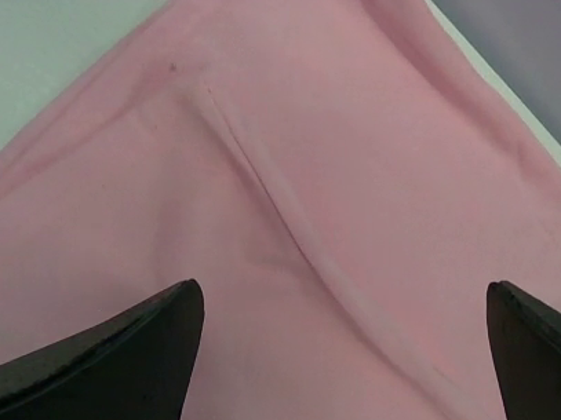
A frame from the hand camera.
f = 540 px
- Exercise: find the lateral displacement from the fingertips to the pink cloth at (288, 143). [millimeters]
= left: 35
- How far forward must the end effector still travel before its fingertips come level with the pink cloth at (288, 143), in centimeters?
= 12.7
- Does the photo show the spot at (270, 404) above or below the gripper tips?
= below
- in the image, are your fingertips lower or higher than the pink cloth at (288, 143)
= lower
